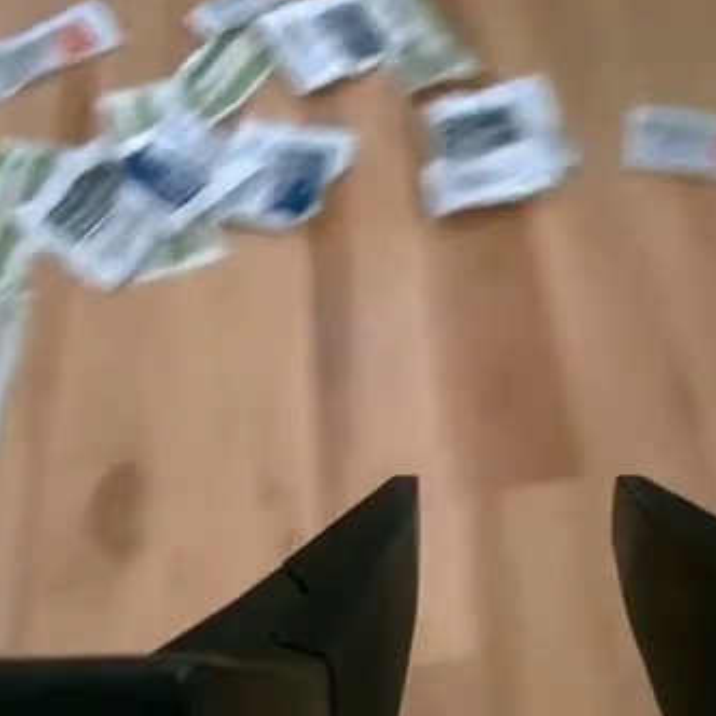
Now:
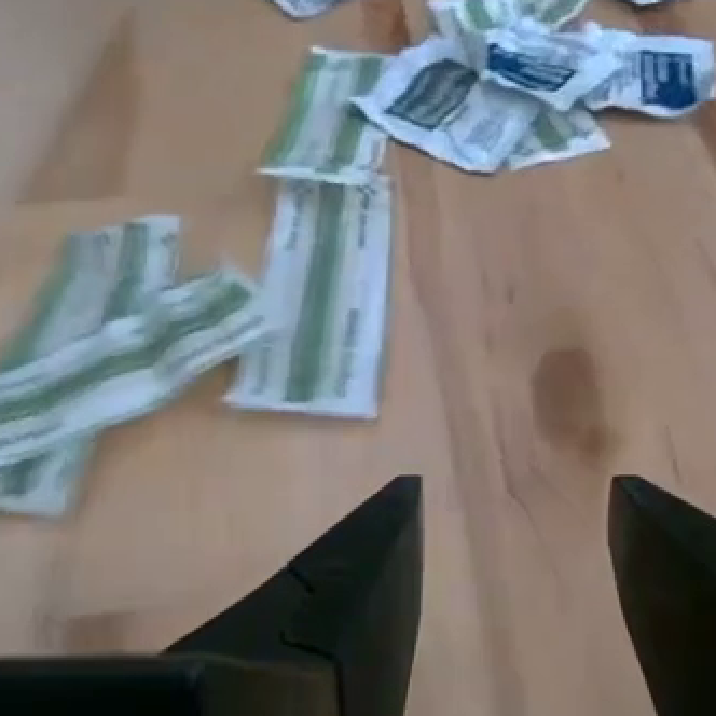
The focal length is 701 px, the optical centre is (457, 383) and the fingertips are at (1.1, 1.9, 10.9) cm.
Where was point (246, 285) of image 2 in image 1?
out of view
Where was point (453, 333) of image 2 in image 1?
[43, 448]
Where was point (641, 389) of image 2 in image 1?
[170, 501]
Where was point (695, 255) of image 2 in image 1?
[256, 375]
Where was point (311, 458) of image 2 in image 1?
out of view
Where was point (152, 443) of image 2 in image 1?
out of view
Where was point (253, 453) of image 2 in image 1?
out of view
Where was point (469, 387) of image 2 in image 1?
[42, 496]
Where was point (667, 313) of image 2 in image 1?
[214, 432]
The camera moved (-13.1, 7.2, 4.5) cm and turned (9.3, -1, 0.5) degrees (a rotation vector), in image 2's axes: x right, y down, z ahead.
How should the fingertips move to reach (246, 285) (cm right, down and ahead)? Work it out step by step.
Match in image 1: out of view, so can't triangulate
Depth by eye ~ 18.3 cm
Right of the camera = (x - centre x) * depth / focal length = (246 - 457) * 18.3 / 701 = -5.5 cm
Down from the camera = (y - centre y) * depth / focal length = (285 - 383) * 18.3 / 701 = -2.6 cm
From the fingertips = (right, down, depth) - fingertips = (-5.5, -2.6, 18.3) - (1.1, 1.9, 10.9) = (-6.6, -4.5, 7.4) cm
Would closing now pinch that exact spot? no
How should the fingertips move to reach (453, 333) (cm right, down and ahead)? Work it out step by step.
Match in image 1: (43, 448)
Lens distortion: small
Without the rotation = (43, 448) rotated by (-9.3, 1, -0.5) degrees = (49, 568)
Parallax in x = 49 - 453 = -404 px
Pixels from centre = 49 - 457 = -408 px
Depth = (focal length * move right - pixels from centre * move ahead) / parallax = (701 * (-13.1) - (-408) * 4.5) / (-404) = (-9183.1 - (-1836)) / (-404) = -7347.1 / (-404) = 18.2 cm
Right of the camera = (x - centre x) * depth / focal length = (453 - 457) * 18.2 / 701 = -0.1 cm
Down from the camera = (y - centre y) * depth / focal length = (333 - 383) * 18.2 / 701 = -1.3 cm
From the fingertips = (right, down, depth) - fingertips = (-0.1, -1.3, 18.2) - (1.1, 1.9, 10.9) = (-1.2, -3.2, 7.3) cm
Would closing now pinch that exact spot? no
